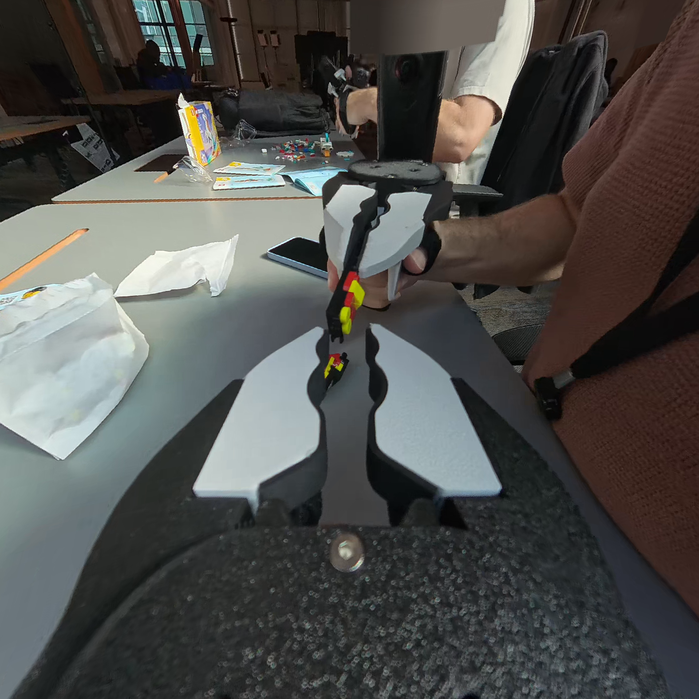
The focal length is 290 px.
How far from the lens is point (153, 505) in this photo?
0.060 metres

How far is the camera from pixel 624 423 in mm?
160

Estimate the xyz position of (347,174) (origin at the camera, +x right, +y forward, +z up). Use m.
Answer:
(-0.002, 0.229, 0.137)

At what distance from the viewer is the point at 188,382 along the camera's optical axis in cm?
26.2

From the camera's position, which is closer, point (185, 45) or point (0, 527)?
point (0, 527)

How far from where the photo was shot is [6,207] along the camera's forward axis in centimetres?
247.5

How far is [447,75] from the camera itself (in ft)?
2.332

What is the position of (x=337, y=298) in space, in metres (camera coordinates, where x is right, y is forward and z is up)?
(-0.006, 0.142, 0.025)

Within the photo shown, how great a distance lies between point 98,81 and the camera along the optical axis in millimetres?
3593

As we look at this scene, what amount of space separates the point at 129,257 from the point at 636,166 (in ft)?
1.878

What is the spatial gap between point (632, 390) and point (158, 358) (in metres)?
0.361

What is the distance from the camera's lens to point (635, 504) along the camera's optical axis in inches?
6.22

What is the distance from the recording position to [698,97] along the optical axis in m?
0.149

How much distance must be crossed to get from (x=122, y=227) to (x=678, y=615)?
0.781 metres

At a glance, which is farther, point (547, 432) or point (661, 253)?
point (547, 432)

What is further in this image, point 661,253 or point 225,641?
point 661,253

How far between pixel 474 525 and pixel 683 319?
16.0cm

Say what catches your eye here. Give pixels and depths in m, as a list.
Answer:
- long black-red-yellow lego strip [346, 304]: 0.142 m
